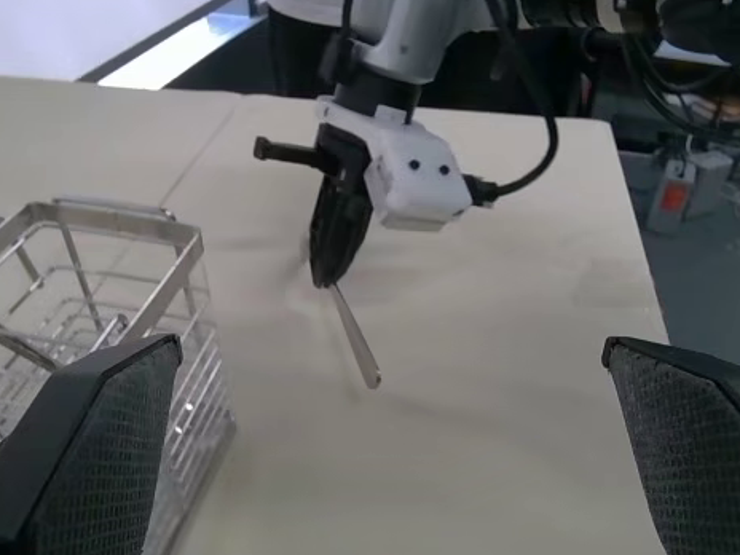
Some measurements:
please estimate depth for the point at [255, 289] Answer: Roughly 431 mm
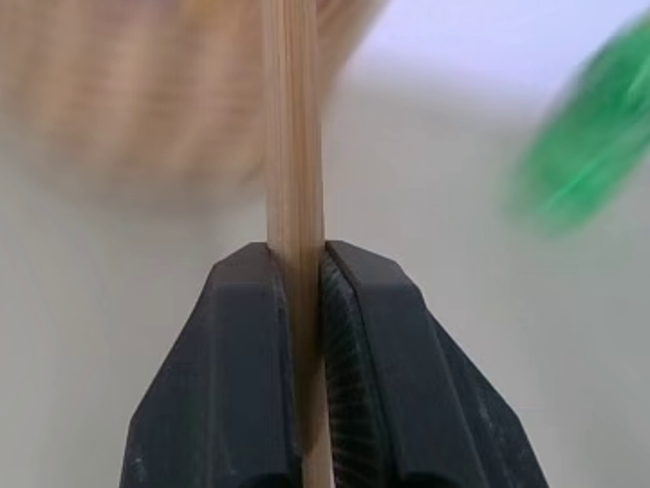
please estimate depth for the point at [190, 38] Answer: Roughly 306 mm
